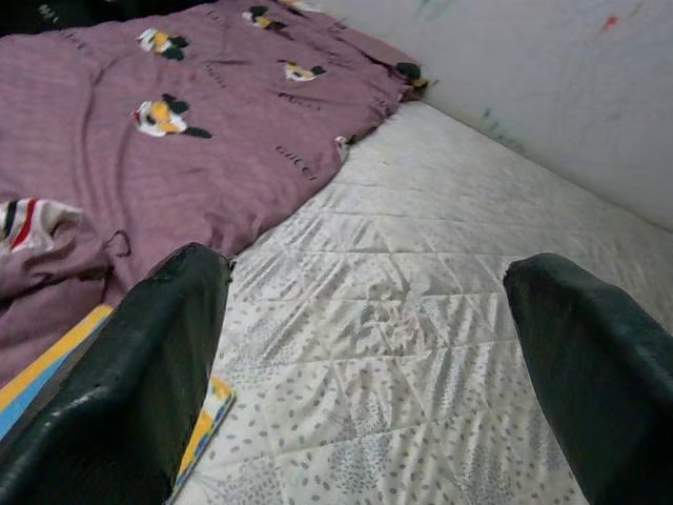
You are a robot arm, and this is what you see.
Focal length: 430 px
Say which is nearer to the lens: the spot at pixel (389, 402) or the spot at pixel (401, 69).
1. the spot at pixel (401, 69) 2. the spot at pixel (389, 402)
2
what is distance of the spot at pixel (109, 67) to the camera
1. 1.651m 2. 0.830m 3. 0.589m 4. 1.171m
2
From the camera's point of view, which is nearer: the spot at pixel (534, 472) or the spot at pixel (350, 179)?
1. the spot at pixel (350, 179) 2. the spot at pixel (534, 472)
2
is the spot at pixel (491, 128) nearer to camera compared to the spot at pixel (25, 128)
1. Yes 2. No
2
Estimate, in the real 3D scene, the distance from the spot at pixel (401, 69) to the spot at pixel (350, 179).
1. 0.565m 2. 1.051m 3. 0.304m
1
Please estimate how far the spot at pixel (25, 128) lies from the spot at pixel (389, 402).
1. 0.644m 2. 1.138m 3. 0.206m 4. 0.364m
1
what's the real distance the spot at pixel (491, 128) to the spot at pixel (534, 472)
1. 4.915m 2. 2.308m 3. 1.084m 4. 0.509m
3
